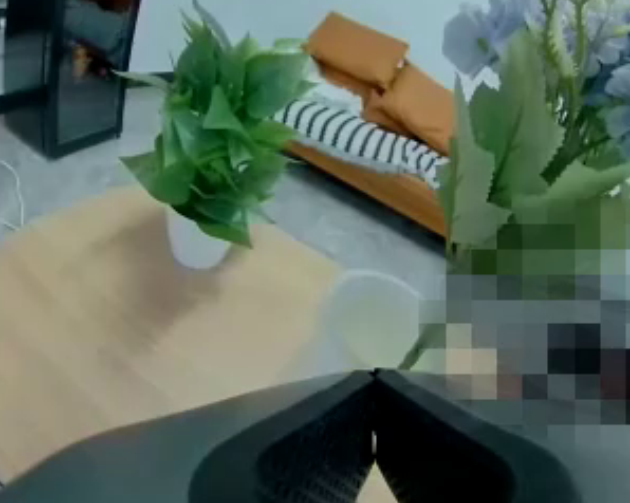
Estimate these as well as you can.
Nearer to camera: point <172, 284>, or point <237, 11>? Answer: point <172, 284>
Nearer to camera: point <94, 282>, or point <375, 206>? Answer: point <94, 282>
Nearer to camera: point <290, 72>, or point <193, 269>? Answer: point <290, 72>
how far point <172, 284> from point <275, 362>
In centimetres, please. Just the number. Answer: 17.0
